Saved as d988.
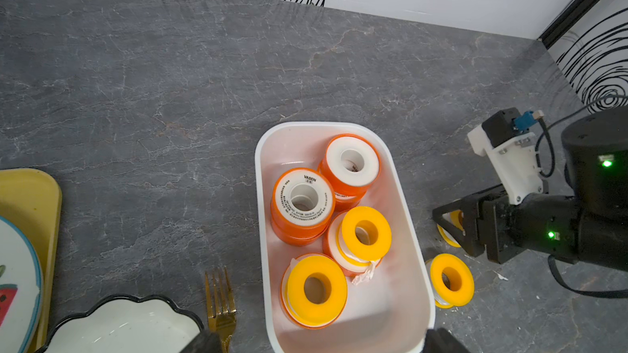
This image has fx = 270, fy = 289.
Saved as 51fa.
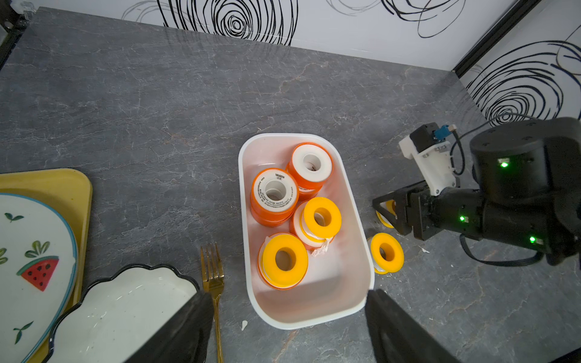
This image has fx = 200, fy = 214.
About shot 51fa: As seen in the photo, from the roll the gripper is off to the left.
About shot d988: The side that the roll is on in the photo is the right.
